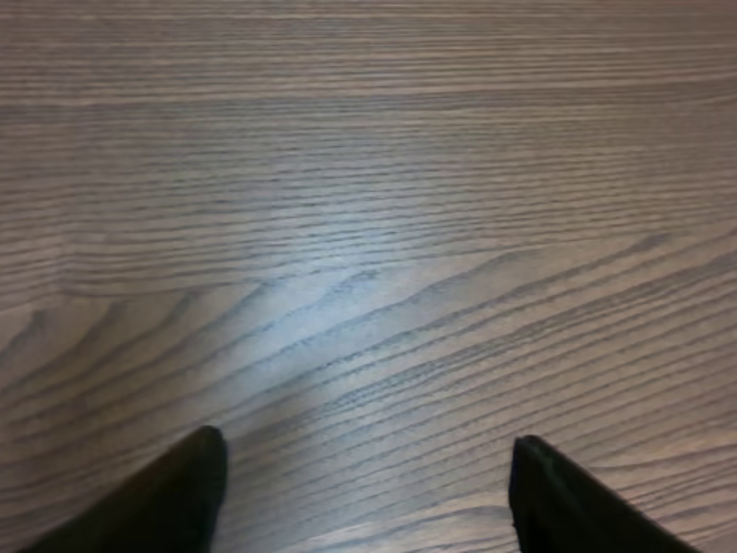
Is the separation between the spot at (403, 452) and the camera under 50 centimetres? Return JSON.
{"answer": true}

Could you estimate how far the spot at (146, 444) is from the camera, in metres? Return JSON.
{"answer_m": 0.214}

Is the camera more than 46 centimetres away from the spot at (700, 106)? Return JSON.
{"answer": false}

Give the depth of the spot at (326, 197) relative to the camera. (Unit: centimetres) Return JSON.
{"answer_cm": 24.9}

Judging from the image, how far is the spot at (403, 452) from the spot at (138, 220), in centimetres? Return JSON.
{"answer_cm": 16.4}

